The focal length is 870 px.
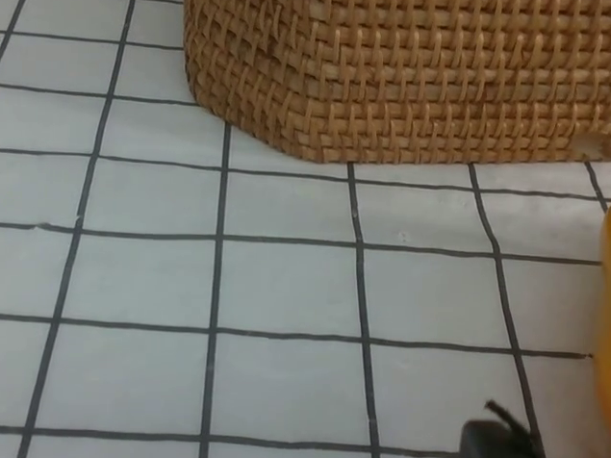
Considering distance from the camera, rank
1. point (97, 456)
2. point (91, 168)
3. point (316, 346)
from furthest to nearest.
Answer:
point (91, 168) > point (316, 346) > point (97, 456)

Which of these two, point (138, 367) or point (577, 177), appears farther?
point (577, 177)

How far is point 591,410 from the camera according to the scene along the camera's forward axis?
263 millimetres

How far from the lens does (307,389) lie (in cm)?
25.5

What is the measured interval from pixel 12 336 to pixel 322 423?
0.096 metres

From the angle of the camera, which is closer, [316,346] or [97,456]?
[97,456]

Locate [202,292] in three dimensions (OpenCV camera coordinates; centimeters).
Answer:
(-3.3, 2.1, 27.7)

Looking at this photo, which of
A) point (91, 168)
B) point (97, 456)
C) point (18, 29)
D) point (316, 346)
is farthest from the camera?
point (18, 29)

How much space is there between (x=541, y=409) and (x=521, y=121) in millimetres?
118

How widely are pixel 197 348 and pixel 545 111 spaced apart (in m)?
0.161

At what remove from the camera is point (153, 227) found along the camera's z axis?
297 mm

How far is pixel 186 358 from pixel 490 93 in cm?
14.9

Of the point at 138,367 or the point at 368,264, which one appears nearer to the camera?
the point at 138,367

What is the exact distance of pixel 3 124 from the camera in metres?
0.327

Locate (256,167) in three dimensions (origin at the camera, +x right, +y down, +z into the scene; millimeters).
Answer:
(-18, -23, 327)

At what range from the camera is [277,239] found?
0.985ft

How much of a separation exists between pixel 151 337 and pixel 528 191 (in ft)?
0.517

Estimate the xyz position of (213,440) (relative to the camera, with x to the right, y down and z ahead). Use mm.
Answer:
(-26, 59, 238)

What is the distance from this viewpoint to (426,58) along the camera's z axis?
30.7 cm

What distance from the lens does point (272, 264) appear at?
11.45 inches

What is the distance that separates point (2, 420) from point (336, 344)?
10.1cm

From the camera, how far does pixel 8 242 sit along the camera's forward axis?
283mm

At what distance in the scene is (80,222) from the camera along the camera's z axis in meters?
0.294
